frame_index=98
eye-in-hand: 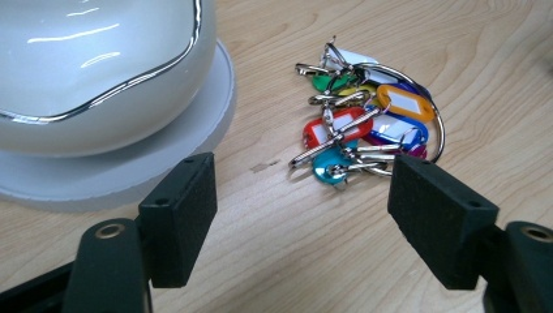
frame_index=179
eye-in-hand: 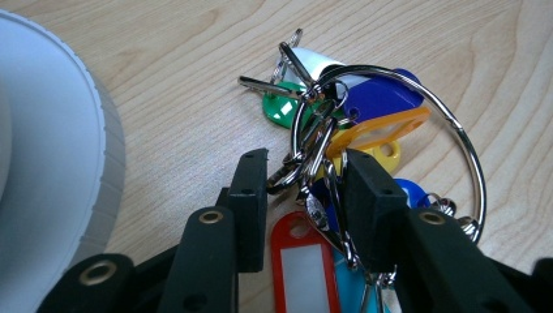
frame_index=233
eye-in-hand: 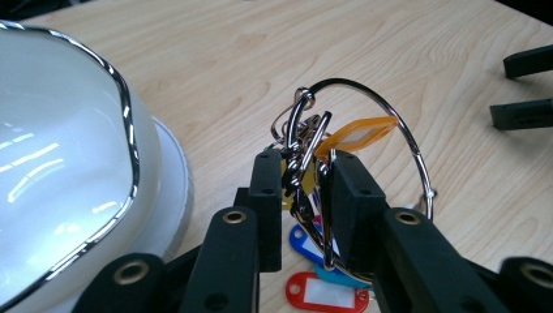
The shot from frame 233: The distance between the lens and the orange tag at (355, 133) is 5in.
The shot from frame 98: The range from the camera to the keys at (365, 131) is 7in.
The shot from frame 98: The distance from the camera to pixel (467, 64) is 9in.
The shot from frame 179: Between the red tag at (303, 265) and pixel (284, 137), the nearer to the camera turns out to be the red tag at (303, 265).
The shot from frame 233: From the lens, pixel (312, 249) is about 7in away.
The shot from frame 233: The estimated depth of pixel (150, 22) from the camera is 12in.
